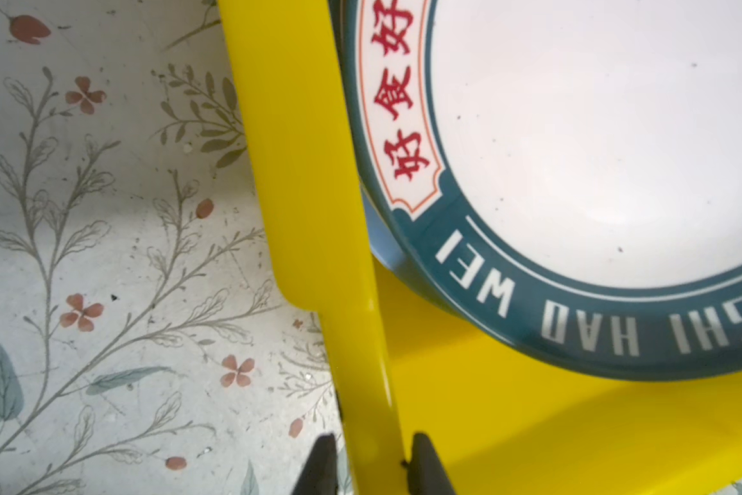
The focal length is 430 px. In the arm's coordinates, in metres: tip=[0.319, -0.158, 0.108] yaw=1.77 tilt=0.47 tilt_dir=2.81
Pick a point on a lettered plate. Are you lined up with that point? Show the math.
Lettered plate: pixel (660, 30)
Spot straight below the gripper: (364, 462)
Error right in the image ≈ 0.094 m
Error up in the image ≈ 0.097 m
Image right, in the arm's axes = (cos(yaw), sin(yaw)) = (cos(1.77), sin(1.77)) = (-0.198, 0.980)
Image up, in the arm's axes = (-sin(yaw), cos(yaw)) = (-0.980, -0.198)
Move = error right × image right + error up × image up = 0.094 × (-0.198, 0.980) + 0.097 × (-0.980, -0.198) = (-0.114, 0.073) m
New position = tip + move = (0.319, -0.158) + (-0.114, 0.073) = (0.205, -0.085) m
Distance to move = √((-0.114)² + 0.073²) = 0.135 m
Lined up (within 0.02 m)? 0.135 ≥ 0.02, so no
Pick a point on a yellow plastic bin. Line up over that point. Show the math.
Yellow plastic bin: pixel (575, 456)
Spot straight below the gripper: (364, 462)
Error right in the image ≈ 0.066 m
Error up in the image ≈ -0.017 m
Image right, in the arm's axes = (cos(yaw), sin(yaw)) = (cos(1.77), sin(1.77)) = (-0.198, 0.980)
Image up, in the arm's axes = (-sin(yaw), cos(yaw)) = (-0.980, -0.198)
Move = error right × image right + error up × image up = 0.066 × (-0.198, 0.980) + (-0.017) × (-0.980, -0.198) = (0.004, 0.068) m
New position = tip + move = (0.319, -0.158) + (0.004, 0.068) = (0.323, -0.090) m
Distance to move = √(0.004² + 0.068²) = 0.068 m
Lined up before the move (within 0.02 m)? 0.068 ≥ 0.02, so no
